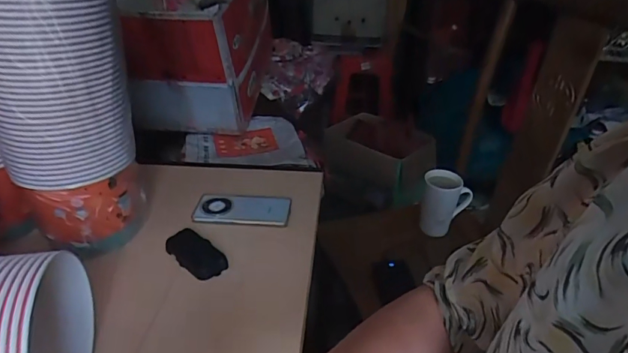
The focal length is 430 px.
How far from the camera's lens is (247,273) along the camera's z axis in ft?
2.152

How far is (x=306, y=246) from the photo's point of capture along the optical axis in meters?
0.703

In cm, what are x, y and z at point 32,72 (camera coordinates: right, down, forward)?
(-33.5, -12.4, 52.5)

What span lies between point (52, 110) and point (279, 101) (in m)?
1.032

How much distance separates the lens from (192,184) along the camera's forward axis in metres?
0.841

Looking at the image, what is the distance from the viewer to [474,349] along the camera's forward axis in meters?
0.363

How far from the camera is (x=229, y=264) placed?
0.661 m

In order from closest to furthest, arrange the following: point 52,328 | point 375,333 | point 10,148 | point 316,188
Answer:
point 375,333 < point 52,328 < point 10,148 < point 316,188

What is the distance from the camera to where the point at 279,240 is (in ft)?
2.359

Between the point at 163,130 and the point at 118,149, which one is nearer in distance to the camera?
the point at 118,149

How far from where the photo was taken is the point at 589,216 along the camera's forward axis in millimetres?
254

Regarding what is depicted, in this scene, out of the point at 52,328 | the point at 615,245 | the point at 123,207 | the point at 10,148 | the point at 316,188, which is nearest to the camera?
the point at 615,245

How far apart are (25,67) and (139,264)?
298mm

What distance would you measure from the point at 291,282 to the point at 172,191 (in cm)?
30.4

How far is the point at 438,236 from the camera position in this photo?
1.064 m

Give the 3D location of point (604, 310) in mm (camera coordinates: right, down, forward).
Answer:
(160, 74, 234)

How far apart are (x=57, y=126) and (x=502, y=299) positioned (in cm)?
55.7

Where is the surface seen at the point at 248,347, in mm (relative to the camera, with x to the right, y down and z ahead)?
(-83, 218, 555)

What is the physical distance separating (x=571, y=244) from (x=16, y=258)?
49.3 centimetres

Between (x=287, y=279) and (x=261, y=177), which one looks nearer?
(x=287, y=279)

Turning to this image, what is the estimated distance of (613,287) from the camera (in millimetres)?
236

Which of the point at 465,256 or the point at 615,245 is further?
the point at 465,256

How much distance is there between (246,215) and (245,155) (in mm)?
588
